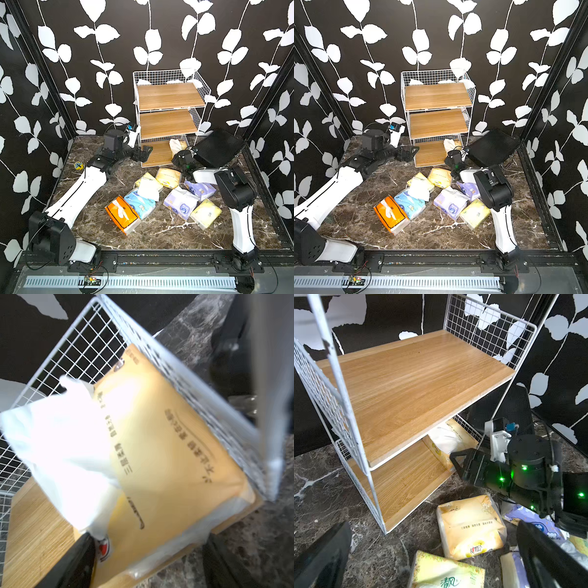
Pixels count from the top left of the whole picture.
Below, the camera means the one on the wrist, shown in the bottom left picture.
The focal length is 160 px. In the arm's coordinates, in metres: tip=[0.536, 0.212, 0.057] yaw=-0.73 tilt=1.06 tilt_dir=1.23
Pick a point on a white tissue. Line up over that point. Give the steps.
White tissue: at (66, 446)
Going straight down, the gripper lands at: (147, 538)
Gap right in the image ≈ -0.031 m
Gap up in the image ≈ 0.046 m
Image right, in the arm's axes = (cos(yaw), sin(yaw)) = (cos(-0.73), sin(-0.73)) = (0.745, -0.667)
Image up, in the arm's axes = (-sin(yaw), cos(yaw)) = (0.667, 0.745)
Move = gap right × image right + gap up × image up = -0.031 × (0.745, -0.667) + 0.046 × (0.667, 0.745) = (0.008, 0.055) m
Goal = tip + move = (0.536, 0.212) + (0.008, 0.055) = (0.544, 0.267) m
Distance to move = √(0.008² + 0.055²) = 0.056 m
Lined up before moving (within 0.02 m)? 0.056 ≥ 0.02, so no
